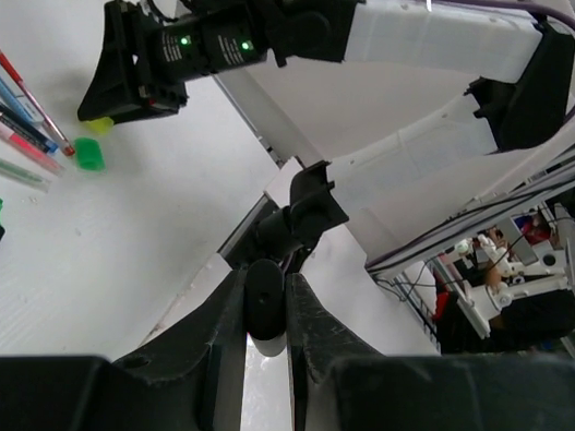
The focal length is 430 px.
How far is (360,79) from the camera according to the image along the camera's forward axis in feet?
2.692

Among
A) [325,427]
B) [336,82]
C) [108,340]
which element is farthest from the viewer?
[336,82]

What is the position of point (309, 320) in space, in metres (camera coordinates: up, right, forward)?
(-0.024, 0.005, 0.097)

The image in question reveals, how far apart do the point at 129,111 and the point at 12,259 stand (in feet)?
0.677

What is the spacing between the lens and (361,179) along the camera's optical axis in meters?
0.523

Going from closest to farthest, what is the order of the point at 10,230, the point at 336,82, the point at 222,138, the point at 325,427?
the point at 325,427
the point at 10,230
the point at 222,138
the point at 336,82

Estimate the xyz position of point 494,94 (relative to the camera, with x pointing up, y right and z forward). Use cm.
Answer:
(12.8, 22.0, 45.7)

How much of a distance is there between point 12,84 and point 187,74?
0.169m

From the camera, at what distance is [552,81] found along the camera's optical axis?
1.364ft

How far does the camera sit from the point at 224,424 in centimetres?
8.4

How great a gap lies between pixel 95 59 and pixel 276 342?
0.525 m

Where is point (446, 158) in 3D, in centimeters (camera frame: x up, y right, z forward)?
(6.5, 18.3, 49.4)

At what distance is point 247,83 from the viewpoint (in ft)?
2.805

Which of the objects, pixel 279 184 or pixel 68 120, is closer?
pixel 68 120

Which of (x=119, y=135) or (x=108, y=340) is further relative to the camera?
(x=119, y=135)

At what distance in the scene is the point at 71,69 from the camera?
0.495 metres

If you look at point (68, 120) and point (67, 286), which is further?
point (68, 120)

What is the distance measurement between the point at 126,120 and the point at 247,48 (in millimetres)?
175

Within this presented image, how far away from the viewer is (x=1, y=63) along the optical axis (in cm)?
41.4

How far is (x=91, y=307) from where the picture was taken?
37.1 centimetres

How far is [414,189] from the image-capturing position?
0.876 metres

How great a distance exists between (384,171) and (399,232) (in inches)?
16.74

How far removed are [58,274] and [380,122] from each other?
0.656 meters
